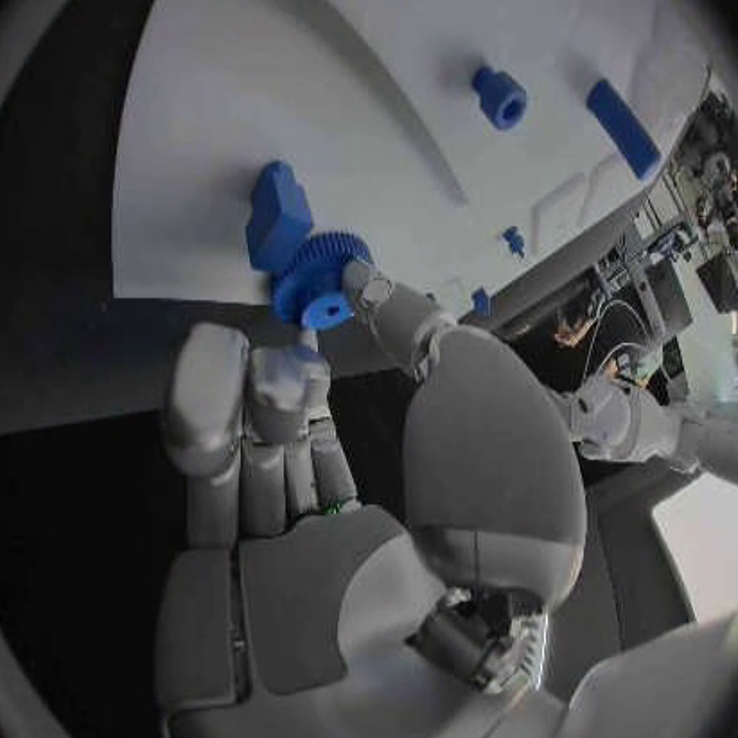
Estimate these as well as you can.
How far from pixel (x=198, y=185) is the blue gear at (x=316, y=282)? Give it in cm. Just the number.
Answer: 6.6
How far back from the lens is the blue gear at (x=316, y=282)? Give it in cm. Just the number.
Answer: 11.7
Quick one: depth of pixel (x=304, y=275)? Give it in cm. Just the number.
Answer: 11.3
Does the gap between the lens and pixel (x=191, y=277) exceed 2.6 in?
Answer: yes
